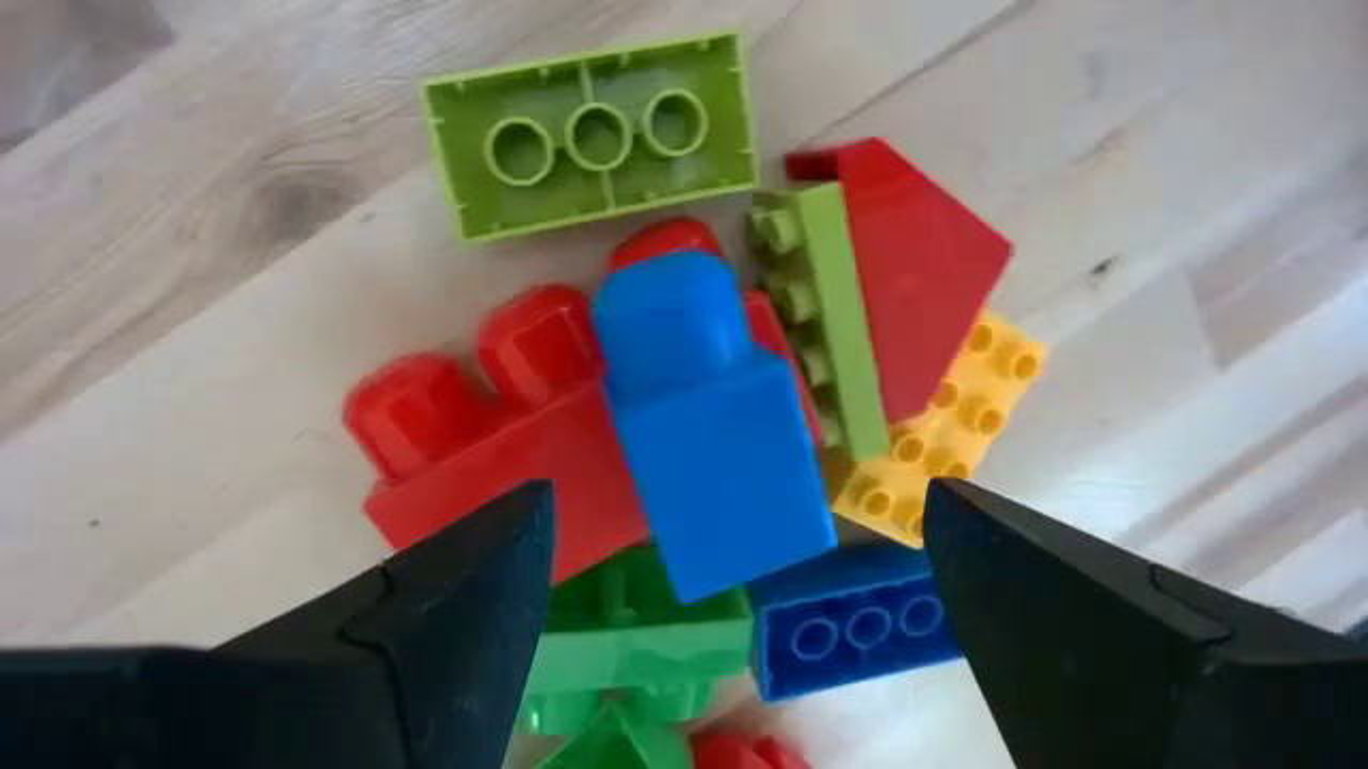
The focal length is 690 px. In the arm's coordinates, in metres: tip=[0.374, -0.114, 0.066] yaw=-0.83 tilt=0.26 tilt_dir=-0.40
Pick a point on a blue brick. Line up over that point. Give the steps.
Blue brick: at (706, 428)
Spot straight below the gripper: (726, 478)
Gap right in the image ≈ -0.003 m
Gap up in the image ≈ 0.010 m
Image right, in the arm's axes = (cos(yaw), sin(yaw)) = (cos(-0.83), sin(-0.83)) = (0.675, -0.738)
Image up, in the arm's axes = (-sin(yaw), cos(yaw)) = (0.738, 0.675)
Move = gap right · image right + gap up · image up = -0.003 · (0.675, -0.738) + 0.010 · (0.738, 0.675) = (0.005, 0.009) m
Target = tip + move = (0.374, -0.114) + (0.005, 0.009) = (0.379, -0.105) m
Distance to move = √(0.005² + 0.009²) = 0.010 m
Lined up already (within 0.02 m)? 0.010 < 0.02, so yes
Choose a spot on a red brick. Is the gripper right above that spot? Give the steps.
Red brick: at (482, 436)
Spot straight below the gripper: (726, 478)
Gap right in the image ≈ -0.043 m
Gap up in the image ≈ 0.000 m
Image right, in the arm's axes = (cos(yaw), sin(yaw)) = (cos(-0.83), sin(-0.83)) = (0.675, -0.738)
Image up, in the arm's axes = (-sin(yaw), cos(yaw)) = (0.738, 0.675)
Move = gap right · image right + gap up · image up = -0.043 · (0.675, -0.738) + 0.000 · (0.738, 0.675) = (-0.029, 0.032) m
Target = tip + move = (0.374, -0.114) + (-0.029, 0.032) = (0.345, -0.082) m
Distance to move = √((-0.029)² + 0.032²) = 0.043 m
Lined up (within 0.02 m)? 0.043 ≥ 0.02, so no
